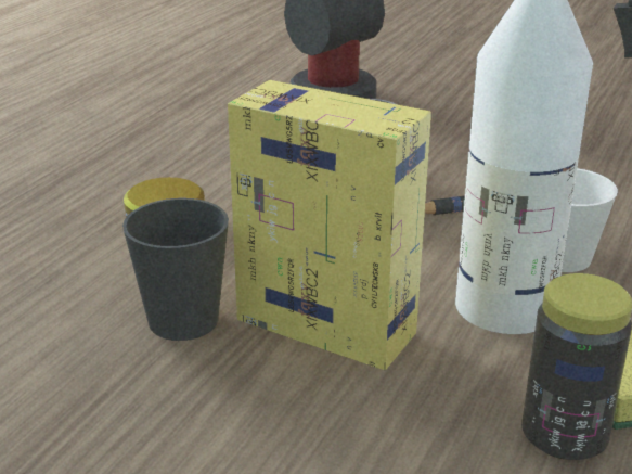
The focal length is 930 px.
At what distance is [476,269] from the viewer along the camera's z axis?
2.635 ft

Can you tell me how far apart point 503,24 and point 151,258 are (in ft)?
1.094

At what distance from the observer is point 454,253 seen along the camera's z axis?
93.7 cm

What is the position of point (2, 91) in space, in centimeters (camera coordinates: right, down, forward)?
(-45.8, -21.2, 134.1)

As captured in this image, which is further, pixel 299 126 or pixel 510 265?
pixel 510 265

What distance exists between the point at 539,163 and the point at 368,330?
0.189m

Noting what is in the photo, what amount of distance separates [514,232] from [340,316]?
15.7 cm

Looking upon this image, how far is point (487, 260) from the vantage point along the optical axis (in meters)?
0.791

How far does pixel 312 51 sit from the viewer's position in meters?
1.221

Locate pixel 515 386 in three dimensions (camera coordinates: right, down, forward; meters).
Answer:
(0.159, 0.120, 0.752)

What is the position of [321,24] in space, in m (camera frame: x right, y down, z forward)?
(0.007, -0.272, 1.190)

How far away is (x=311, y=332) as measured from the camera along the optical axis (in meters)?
0.791

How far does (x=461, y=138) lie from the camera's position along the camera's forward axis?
46.88 inches

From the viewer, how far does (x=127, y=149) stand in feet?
3.807

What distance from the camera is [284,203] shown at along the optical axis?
74.5 cm

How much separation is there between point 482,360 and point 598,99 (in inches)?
25.84

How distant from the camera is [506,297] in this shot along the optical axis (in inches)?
31.44

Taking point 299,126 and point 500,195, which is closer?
point 299,126

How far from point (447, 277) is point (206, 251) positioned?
0.257 metres

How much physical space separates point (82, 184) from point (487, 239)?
0.508 metres
